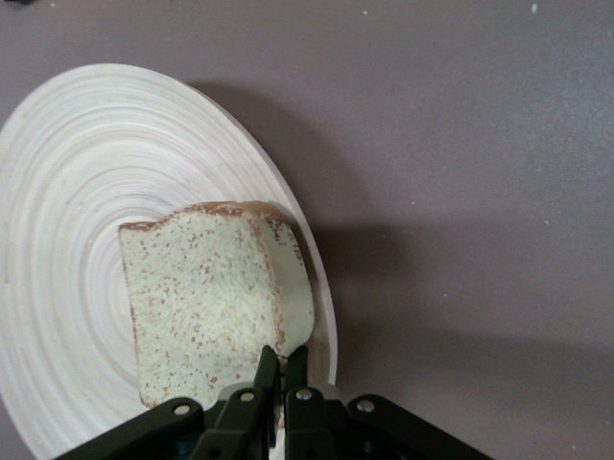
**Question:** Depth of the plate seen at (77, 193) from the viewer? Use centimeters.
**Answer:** 22.8

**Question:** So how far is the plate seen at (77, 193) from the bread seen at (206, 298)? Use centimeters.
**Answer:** 13.0

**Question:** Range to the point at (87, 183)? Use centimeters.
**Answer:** 22.3

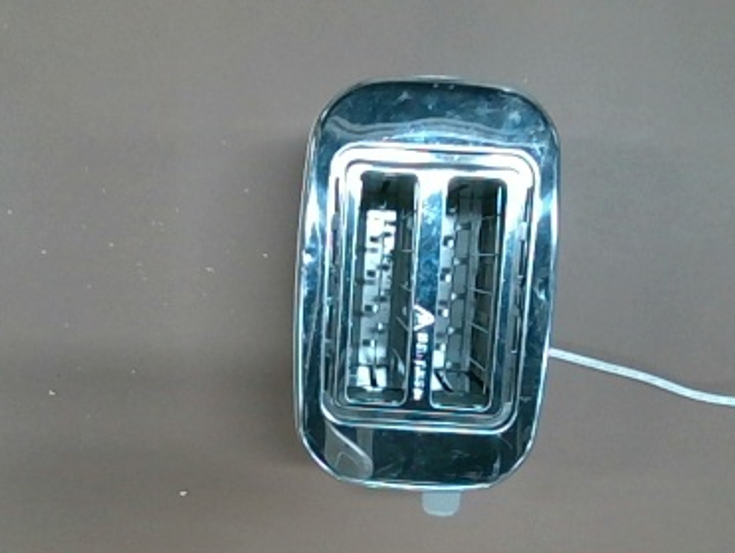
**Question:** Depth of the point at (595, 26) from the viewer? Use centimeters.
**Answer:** 63.4

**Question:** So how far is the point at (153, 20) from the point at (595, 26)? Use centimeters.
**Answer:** 35.1

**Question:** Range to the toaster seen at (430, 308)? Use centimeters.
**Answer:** 46.6

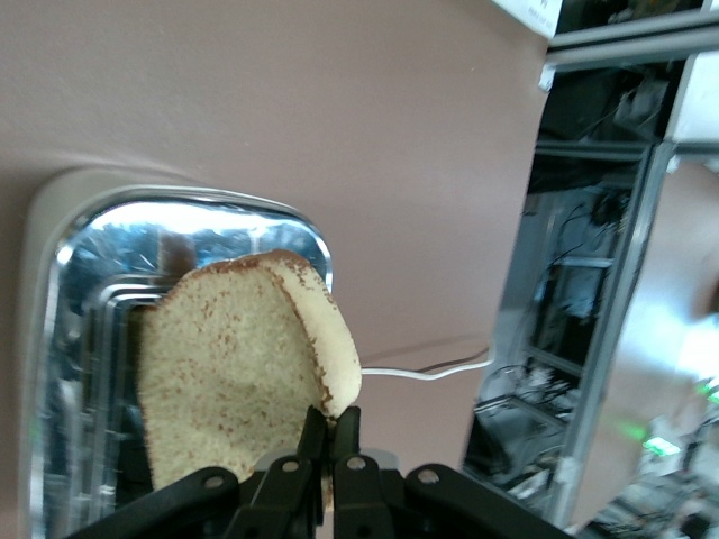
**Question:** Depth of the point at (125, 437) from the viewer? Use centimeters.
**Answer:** 21.7

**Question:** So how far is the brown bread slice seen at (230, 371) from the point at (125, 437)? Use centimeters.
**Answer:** 8.1

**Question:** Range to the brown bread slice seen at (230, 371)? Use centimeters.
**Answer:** 18.6

